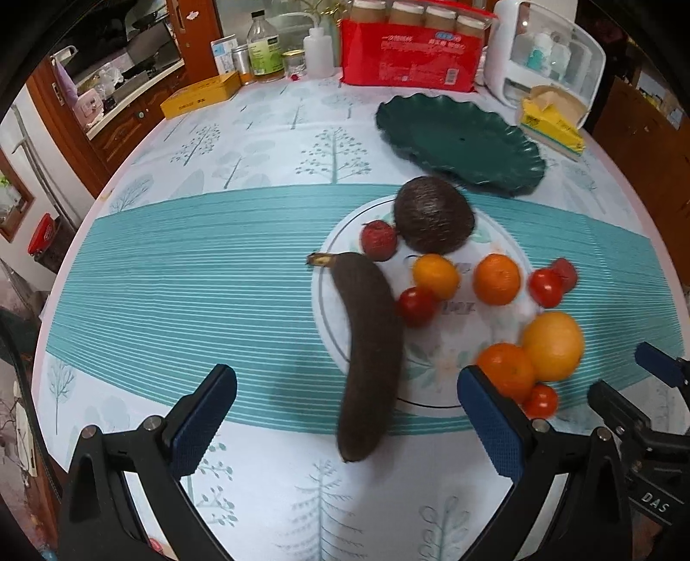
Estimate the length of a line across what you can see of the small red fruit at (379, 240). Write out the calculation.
Physical span ≈ 3.0 cm
Edge pixels: (359, 240), (397, 240)
Apparent span = 397 - 359 = 38 px
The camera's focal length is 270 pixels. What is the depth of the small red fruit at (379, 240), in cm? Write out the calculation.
Depth = focal length · physical span / apparent span = 270 · 3.0 / 38 = 21.3 cm
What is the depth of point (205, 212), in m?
0.254
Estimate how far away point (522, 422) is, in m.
0.065
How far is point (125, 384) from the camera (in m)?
0.170
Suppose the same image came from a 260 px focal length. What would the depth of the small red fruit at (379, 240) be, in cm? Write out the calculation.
Depth = focal length · physical span / apparent span = 260 · 3.0 / 38 = 20.5 cm
